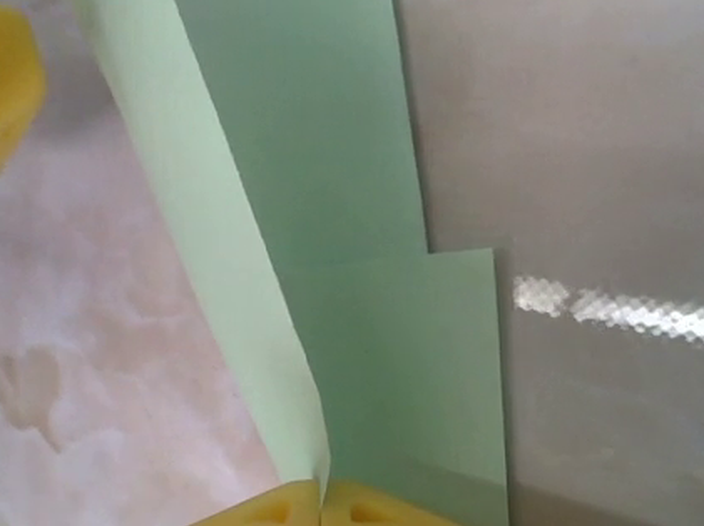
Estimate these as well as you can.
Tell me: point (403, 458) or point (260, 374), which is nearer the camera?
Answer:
Point (403, 458)
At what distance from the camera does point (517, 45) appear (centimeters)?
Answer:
Around 9.5 cm
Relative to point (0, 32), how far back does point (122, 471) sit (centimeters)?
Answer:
Around 5.7 cm
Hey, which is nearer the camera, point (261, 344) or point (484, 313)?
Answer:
Point (484, 313)
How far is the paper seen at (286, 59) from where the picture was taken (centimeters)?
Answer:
Around 11.4 cm
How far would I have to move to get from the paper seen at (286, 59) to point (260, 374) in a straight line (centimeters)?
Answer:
Around 5.7 cm
